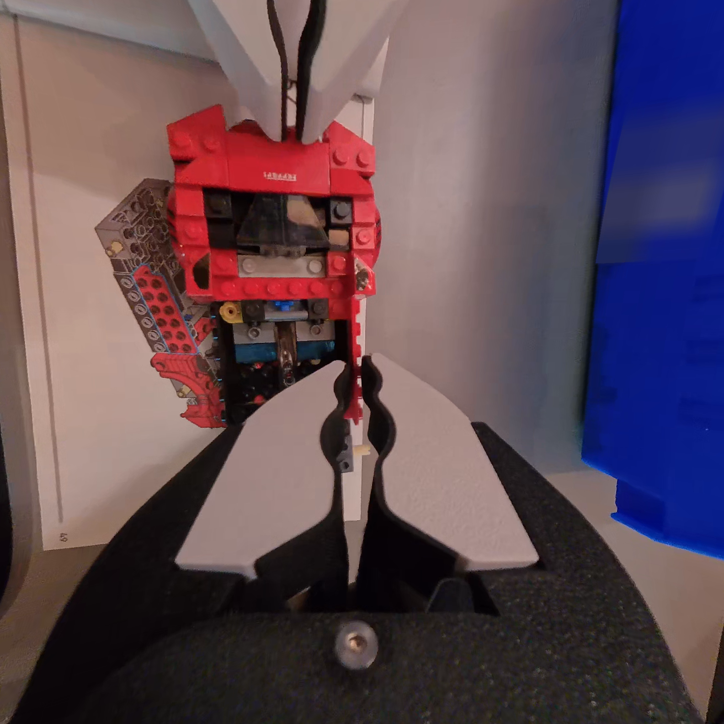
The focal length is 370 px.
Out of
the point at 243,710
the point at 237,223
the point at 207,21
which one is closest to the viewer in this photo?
the point at 243,710

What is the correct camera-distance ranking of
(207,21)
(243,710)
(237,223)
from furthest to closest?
1. (237,223)
2. (207,21)
3. (243,710)

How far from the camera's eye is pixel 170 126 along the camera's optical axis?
0.114 m

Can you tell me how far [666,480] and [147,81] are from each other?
25.2cm

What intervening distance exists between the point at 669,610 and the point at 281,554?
318 millimetres

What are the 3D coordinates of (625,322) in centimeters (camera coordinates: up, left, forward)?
(1.8, -12.4, 17.6)

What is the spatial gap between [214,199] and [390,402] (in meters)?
0.085

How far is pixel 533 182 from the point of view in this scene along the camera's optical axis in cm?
18.8

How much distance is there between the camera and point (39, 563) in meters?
0.139

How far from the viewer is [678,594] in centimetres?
24.1

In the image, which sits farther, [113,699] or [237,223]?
[237,223]

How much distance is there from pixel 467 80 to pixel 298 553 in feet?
0.663

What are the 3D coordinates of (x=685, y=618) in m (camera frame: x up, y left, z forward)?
(-0.181, -0.227, 0.245)

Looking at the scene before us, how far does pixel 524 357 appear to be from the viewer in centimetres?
19.4

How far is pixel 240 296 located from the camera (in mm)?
137

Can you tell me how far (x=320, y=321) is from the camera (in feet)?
0.487

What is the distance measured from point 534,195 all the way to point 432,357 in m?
0.094

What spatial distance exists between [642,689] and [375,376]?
0.086 meters

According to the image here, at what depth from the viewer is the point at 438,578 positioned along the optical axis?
0.063m

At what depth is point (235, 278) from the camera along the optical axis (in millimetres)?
135

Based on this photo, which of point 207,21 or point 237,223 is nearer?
point 207,21

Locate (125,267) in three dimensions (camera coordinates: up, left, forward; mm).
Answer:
(34, 89, 141)
